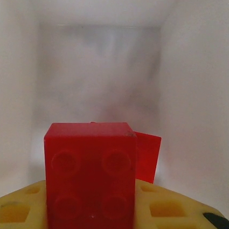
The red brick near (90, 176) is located 3.1 centimetres from the end effector's fingertips.
